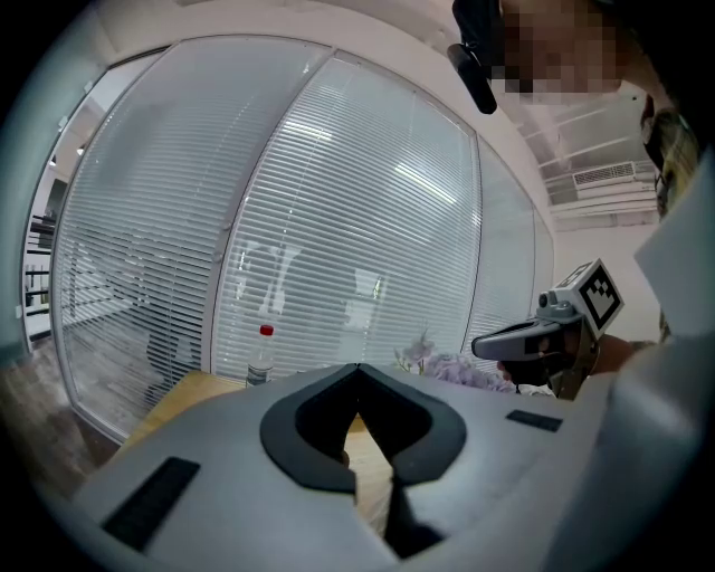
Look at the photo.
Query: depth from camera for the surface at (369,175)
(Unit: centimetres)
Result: 57.3 cm
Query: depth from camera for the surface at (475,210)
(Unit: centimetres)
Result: 78.4 cm
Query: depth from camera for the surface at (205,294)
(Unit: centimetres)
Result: 38.4 cm
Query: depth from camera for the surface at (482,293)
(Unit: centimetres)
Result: 80.5 cm
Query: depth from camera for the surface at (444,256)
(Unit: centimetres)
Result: 70.5 cm
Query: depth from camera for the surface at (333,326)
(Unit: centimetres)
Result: 54.7 cm
